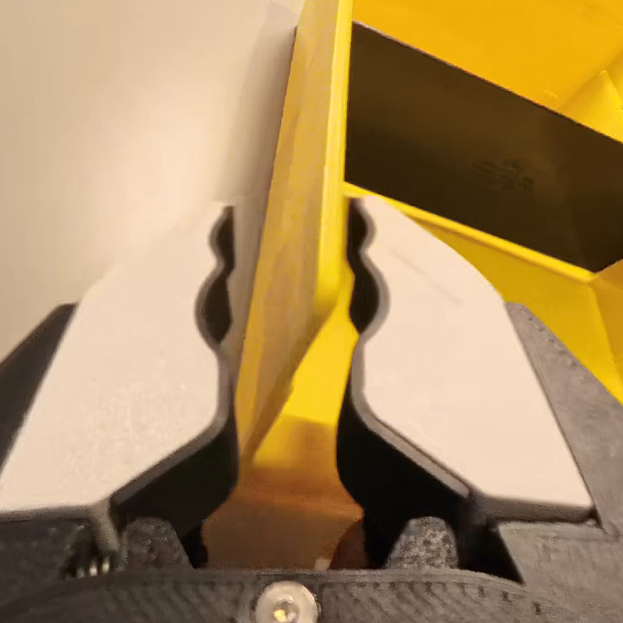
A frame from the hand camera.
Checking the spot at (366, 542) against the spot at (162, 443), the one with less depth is the spot at (162, 443).
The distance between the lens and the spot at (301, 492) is 13.7 centimetres.
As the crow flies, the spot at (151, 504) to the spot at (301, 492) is 7.2 centimetres.
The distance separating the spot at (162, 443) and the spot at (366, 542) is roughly 11.4 centimetres.
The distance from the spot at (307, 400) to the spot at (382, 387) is 11.1 centimetres.
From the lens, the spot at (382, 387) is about 8.0 centimetres away.
